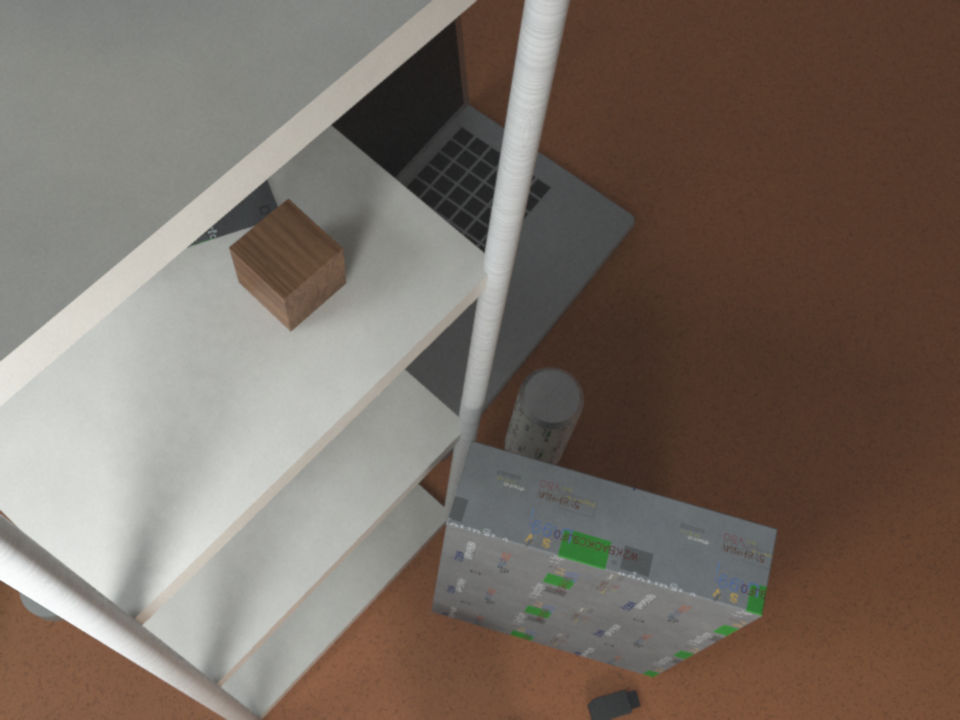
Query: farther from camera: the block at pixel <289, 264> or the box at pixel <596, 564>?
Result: box
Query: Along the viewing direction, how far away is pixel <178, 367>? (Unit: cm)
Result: 51.9
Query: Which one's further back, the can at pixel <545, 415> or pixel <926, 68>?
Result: pixel <926, 68>
